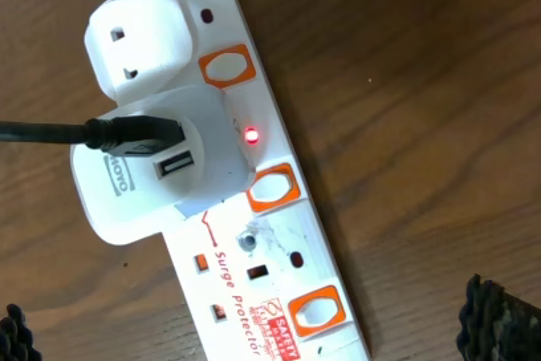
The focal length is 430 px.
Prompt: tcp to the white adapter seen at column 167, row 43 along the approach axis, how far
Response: Estimated 11.5 cm.

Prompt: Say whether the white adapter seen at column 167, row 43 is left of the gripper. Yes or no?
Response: yes

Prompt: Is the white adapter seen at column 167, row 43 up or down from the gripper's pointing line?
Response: It's up in the gripper's frame.

